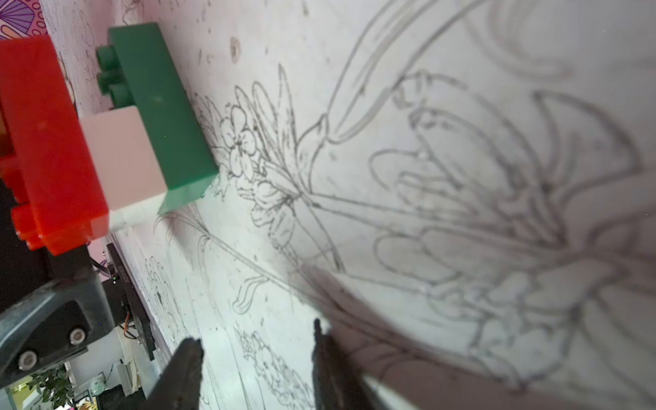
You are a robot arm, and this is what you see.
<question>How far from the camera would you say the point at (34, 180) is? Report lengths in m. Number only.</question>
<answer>0.089</answer>
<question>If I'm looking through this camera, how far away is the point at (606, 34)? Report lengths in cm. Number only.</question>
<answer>4.0</answer>
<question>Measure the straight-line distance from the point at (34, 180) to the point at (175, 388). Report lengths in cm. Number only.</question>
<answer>7.1</answer>
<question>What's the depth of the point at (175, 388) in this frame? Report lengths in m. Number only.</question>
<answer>0.074</answer>
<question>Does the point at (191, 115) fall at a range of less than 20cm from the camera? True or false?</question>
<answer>true</answer>
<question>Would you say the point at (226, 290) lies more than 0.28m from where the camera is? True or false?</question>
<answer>false</answer>
